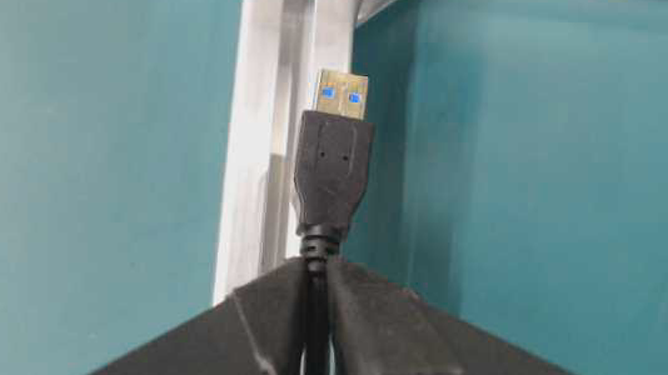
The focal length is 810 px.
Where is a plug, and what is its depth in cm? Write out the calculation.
Pixel: (333, 169)
Edges: (295, 167), (367, 176)
Span in the image = sqrt((367 - 295)^2 + (176 - 167)^2) = 73 px
Physical span ≈ 1.5 cm
Depth = focal length * physical span / span in the image = 810 * 1.5 / 73 = 16.6 cm
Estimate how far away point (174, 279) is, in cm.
21.4
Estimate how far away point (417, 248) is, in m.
0.224
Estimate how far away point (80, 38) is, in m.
0.232
